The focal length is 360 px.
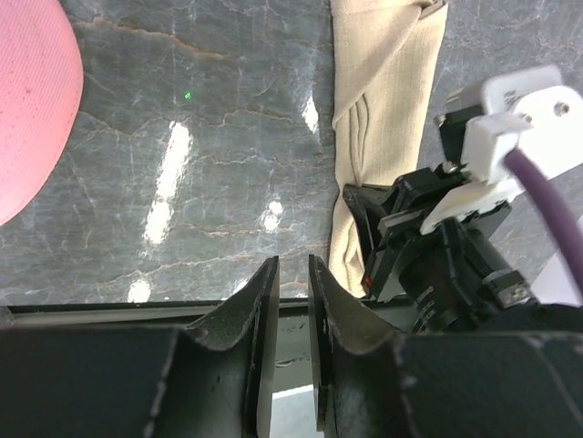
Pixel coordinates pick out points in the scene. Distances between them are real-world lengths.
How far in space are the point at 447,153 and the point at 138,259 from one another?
0.21 m

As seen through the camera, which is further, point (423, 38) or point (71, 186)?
point (423, 38)

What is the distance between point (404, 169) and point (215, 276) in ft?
0.62

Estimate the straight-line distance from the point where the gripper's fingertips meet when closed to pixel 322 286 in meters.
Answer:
0.04

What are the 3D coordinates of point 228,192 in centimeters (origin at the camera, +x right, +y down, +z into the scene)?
(-5.0, -2.1, 25.9)

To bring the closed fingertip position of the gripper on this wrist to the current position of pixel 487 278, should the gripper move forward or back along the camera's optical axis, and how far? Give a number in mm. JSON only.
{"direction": "forward", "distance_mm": 31}

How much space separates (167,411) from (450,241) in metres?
0.18

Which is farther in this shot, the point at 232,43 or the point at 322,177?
the point at 322,177

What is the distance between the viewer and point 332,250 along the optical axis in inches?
13.50

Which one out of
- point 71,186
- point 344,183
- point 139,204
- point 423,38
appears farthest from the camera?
point 344,183

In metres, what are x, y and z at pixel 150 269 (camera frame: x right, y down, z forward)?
(-0.106, 0.035, 0.257)

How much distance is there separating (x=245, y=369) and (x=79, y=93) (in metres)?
0.15

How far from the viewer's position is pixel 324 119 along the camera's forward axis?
0.27m

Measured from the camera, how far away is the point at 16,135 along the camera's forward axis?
14.8 centimetres

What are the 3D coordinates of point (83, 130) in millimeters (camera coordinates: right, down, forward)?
(-117, -49, 193)

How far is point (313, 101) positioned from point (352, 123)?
38 mm

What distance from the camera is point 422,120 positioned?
300 millimetres

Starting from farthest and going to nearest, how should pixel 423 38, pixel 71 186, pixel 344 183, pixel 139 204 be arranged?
pixel 344 183, pixel 423 38, pixel 139 204, pixel 71 186

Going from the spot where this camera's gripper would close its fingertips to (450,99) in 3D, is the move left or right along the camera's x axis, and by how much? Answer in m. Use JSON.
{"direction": "right", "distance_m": 0.066}

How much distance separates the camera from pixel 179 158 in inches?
8.98

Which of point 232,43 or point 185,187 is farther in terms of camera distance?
point 185,187

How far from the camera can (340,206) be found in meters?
0.32

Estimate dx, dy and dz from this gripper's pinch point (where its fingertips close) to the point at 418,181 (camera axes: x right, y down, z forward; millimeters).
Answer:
(67, -40, 41)

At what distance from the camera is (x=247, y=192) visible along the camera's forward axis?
267mm

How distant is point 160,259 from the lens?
0.845 feet

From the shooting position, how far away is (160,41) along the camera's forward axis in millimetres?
191

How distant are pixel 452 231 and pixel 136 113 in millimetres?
187
